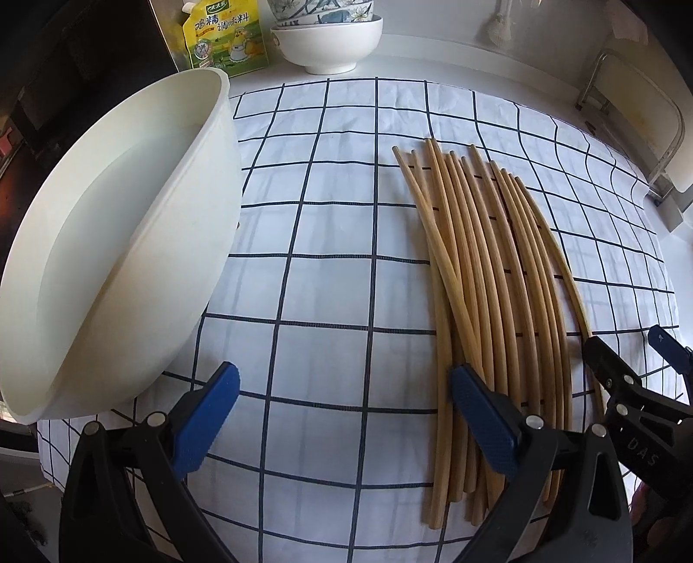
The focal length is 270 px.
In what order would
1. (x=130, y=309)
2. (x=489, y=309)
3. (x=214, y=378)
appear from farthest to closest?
(x=489, y=309)
(x=214, y=378)
(x=130, y=309)

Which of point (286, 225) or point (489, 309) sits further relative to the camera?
point (286, 225)

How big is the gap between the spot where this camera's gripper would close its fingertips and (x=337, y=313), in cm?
2.4

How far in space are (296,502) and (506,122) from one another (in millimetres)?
329

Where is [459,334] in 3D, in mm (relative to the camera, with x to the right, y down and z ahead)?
(56, 21, 121)

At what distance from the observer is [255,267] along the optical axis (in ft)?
0.479

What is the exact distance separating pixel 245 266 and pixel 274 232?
0.027 meters

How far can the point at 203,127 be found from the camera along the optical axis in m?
0.080

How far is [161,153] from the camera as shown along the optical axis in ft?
0.549

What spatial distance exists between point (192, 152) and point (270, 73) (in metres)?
0.324

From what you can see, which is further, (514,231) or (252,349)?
(514,231)

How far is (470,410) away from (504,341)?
5.1cm

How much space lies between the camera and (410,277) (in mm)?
138

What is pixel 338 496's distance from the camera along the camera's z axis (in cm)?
9.8

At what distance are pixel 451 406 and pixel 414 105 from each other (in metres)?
0.238

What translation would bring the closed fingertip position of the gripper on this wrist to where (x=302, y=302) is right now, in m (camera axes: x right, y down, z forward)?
(-0.022, -0.029, 0.005)

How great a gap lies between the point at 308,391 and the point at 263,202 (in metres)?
0.121

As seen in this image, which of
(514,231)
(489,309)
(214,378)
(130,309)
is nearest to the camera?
(130,309)

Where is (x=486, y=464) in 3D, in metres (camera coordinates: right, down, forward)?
(0.069, 0.086, 0.096)

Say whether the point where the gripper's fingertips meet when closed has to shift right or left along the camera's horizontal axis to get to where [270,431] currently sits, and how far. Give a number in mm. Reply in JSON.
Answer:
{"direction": "left", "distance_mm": 36}

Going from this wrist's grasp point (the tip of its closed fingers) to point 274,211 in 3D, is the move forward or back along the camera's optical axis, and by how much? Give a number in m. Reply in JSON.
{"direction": "forward", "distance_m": 0.030}

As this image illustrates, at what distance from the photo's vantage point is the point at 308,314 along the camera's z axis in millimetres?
133

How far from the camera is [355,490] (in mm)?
99

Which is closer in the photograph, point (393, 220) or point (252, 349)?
point (252, 349)

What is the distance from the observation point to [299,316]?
133mm

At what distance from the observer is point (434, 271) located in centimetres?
13.6

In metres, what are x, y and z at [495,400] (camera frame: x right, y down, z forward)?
(0.053, 0.039, 0.078)
